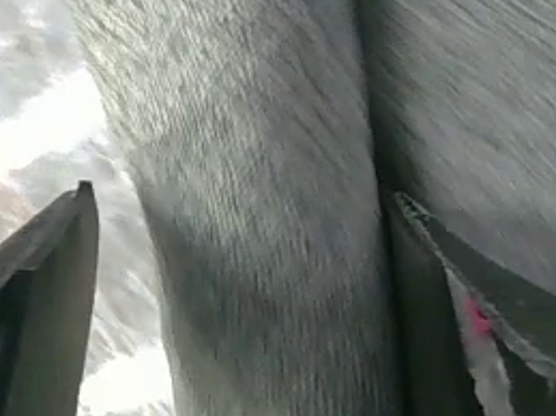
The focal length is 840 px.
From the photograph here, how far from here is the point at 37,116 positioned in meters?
0.21

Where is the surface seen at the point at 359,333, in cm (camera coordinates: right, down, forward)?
(1.2, 1.9, 13.1)

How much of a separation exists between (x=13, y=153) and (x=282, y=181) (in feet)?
0.38

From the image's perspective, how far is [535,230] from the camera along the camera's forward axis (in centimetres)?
14.5

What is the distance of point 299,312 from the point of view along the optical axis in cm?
13.0

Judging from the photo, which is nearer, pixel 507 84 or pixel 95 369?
pixel 507 84

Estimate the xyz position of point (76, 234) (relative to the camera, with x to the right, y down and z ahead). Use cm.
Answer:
(-3.2, 0.4, 13.2)

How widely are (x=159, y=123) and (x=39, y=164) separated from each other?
91mm

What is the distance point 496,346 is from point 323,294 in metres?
0.05

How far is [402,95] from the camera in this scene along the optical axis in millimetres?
152

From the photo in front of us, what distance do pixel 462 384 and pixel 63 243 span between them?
0.196 feet

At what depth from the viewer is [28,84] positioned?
20.9 centimetres

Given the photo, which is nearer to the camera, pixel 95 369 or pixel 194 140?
pixel 194 140

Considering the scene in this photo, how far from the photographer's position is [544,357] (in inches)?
3.20

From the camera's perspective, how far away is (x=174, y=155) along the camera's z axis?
133 mm

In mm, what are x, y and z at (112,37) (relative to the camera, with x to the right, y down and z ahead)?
(-27, -28, 136)

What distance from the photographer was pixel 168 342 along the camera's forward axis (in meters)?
0.14

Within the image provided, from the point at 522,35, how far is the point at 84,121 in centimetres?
10.8

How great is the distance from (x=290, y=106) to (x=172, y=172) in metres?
0.02

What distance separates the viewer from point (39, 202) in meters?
0.22
